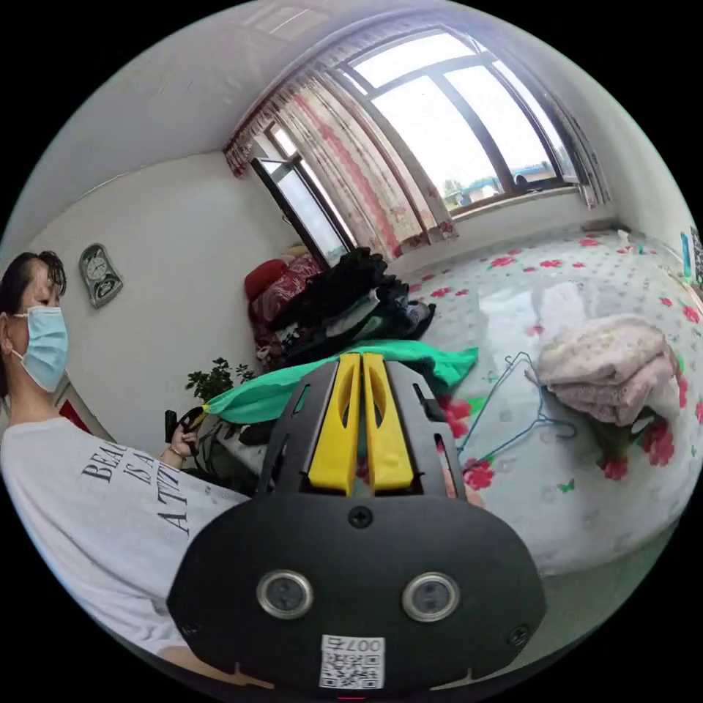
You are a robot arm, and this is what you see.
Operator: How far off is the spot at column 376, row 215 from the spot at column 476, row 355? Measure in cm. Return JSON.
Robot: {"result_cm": 173}
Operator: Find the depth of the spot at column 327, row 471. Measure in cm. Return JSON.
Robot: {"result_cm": 6}
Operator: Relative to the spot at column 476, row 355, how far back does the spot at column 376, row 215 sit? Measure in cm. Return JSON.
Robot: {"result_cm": 106}
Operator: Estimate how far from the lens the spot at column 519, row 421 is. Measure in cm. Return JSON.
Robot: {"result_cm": 38}
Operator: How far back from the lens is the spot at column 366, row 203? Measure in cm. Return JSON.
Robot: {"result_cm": 164}
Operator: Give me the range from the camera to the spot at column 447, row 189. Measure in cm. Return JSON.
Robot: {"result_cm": 143}
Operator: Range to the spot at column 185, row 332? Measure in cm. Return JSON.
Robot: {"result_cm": 133}
